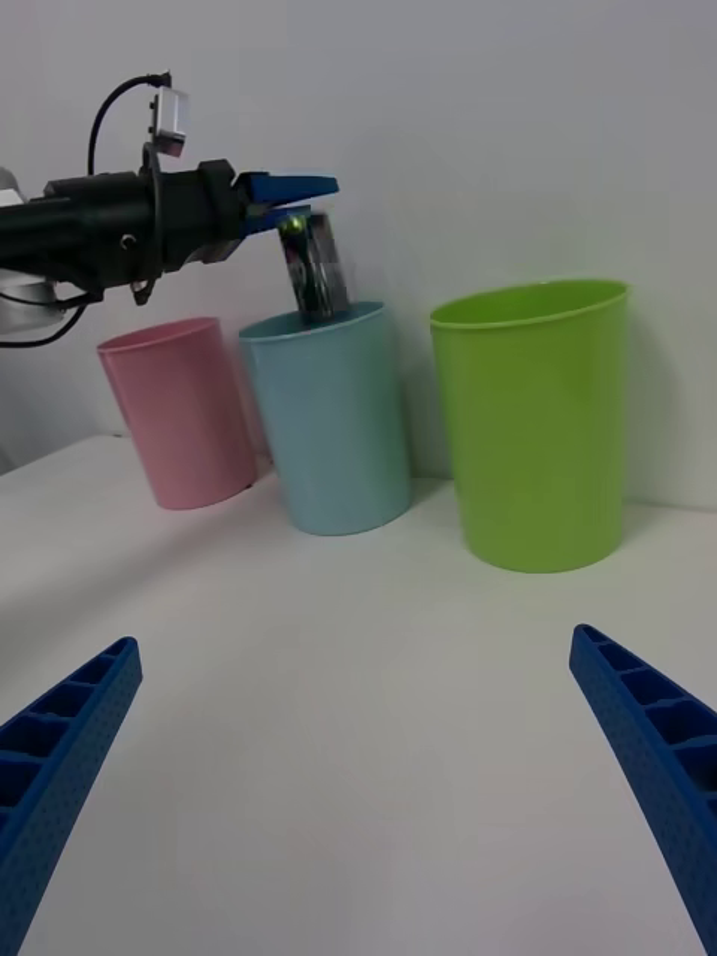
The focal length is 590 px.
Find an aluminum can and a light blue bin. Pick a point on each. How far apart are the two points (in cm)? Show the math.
Aluminum can: at (311, 268), depth ≈ 54.0 cm
Light blue bin: at (333, 426), depth ≈ 54.1 cm
Difference in the image plane ≈ 14.7 cm
Depth difference = 54.1 − 54.0 = 0.1 cm
Distance = √(difference in the image plane² + depth difference²) = √(14.7² + 0.1²) = 14.7 cm
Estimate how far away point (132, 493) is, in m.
0.823
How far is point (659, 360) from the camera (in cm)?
48.0
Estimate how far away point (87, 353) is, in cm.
104.0
